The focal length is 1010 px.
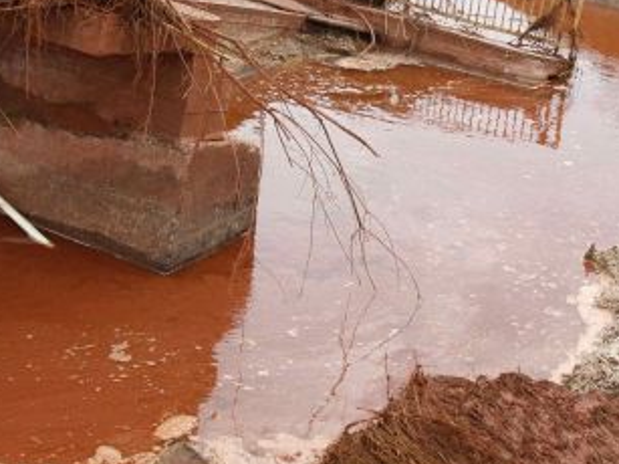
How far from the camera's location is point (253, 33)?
12423 mm

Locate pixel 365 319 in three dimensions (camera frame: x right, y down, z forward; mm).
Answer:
(405, 621, 7189)

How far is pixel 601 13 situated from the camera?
2218 centimetres

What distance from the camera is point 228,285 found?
758 cm

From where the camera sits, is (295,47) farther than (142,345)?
Yes

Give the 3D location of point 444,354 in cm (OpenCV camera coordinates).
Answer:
(93, 83, 688)

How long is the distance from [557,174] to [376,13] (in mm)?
4834

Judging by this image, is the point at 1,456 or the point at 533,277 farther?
the point at 533,277

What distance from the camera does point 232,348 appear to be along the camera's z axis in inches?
267

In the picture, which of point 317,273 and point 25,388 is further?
point 317,273

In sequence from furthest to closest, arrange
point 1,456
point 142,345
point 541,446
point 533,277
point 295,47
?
point 295,47
point 533,277
point 142,345
point 1,456
point 541,446

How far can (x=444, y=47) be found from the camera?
14506mm

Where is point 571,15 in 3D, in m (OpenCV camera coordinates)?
(4.06, -3.36, 15.20)

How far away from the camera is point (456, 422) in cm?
452

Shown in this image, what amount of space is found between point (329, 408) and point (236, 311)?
1.36m

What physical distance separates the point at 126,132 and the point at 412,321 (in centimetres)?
251

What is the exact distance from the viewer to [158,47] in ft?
22.5

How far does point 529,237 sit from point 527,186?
153 cm

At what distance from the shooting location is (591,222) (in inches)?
373

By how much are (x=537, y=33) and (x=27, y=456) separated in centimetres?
1219

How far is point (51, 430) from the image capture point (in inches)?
225

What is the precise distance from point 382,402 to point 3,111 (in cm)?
376

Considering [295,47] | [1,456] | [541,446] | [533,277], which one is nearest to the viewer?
[541,446]
